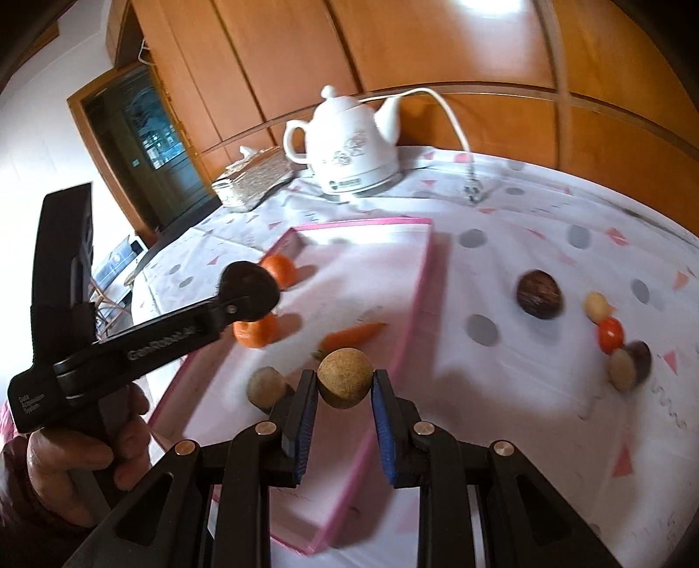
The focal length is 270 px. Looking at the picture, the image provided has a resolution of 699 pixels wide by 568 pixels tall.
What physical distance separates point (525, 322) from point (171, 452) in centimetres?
23.4

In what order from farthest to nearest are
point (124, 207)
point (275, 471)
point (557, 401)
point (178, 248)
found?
point (124, 207) → point (178, 248) → point (557, 401) → point (275, 471)

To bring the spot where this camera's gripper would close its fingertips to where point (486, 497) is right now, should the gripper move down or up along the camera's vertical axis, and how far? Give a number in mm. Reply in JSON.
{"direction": "down", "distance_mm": 19}

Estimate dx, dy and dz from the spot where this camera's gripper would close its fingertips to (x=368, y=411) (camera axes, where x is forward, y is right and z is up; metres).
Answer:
(0.044, 0.016, -0.036)

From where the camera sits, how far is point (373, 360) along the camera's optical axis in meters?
0.200

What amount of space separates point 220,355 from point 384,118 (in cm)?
39.8

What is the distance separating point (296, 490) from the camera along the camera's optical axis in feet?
0.478

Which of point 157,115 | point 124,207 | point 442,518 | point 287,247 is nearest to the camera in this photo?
point 442,518

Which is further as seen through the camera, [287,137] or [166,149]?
[166,149]

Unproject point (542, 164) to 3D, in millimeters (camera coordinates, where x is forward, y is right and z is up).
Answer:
(300, 322, 228)

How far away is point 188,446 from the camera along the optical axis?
0.065 m

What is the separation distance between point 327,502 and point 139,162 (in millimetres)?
4724

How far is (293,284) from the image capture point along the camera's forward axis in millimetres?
298

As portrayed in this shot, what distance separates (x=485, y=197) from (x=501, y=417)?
302 millimetres

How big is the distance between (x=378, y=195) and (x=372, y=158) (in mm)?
62

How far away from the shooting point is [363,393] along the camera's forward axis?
0.112 metres

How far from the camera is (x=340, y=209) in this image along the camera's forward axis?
391mm

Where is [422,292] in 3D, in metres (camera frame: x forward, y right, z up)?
(0.214, 0.065, 0.011)

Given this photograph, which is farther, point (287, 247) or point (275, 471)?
point (287, 247)

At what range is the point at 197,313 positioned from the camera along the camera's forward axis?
103mm

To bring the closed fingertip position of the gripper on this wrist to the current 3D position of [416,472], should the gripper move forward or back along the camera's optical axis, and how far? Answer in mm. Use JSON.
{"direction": "back", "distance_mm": 66}

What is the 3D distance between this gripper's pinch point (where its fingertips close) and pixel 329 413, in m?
0.066

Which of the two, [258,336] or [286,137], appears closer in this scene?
[258,336]

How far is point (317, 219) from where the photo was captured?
387mm

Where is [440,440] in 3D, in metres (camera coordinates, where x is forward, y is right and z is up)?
(0.070, 0.029, -0.040)

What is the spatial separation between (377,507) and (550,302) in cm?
19.4

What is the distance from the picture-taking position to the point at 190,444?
66mm
